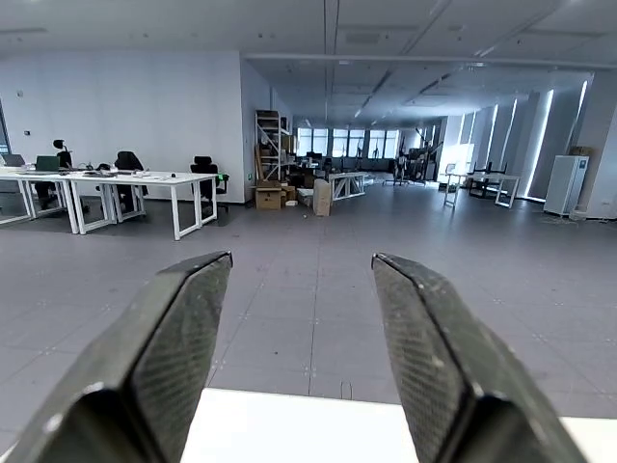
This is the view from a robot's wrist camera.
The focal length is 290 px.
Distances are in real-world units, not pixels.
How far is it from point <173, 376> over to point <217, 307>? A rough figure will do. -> Measured point to point, point <173, 376> and point <217, 307> are 3cm apart.
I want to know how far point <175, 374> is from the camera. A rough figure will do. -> The depth of point <175, 374> is 6cm.
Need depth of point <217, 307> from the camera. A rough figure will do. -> Point <217, 307> lies at roughly 9cm from the camera.
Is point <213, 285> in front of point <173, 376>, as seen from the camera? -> no
